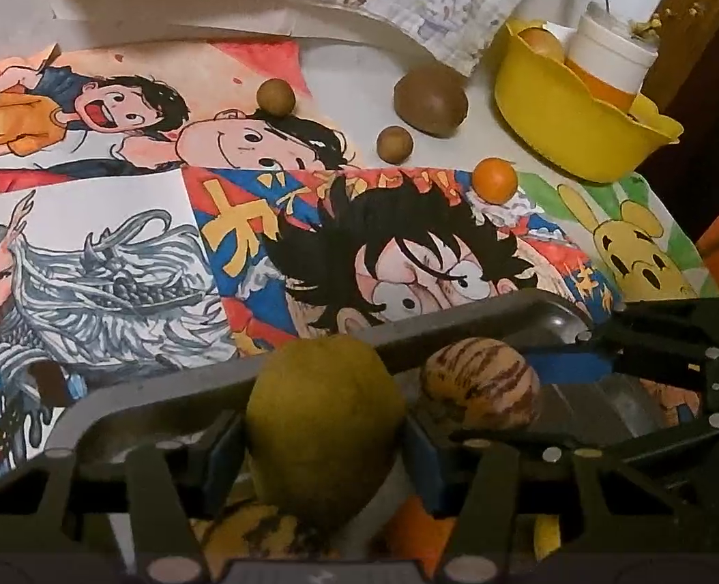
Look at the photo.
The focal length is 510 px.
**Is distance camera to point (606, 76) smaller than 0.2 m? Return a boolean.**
false

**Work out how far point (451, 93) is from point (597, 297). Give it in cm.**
Approximately 20.0 cm.

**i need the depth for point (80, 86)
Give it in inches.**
Close to 11.5 in.

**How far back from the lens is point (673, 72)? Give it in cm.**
Maybe 46.8 cm.

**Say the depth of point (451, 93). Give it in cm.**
It's about 39.0 cm away.

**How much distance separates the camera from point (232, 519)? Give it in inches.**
Looks like 4.9 in.

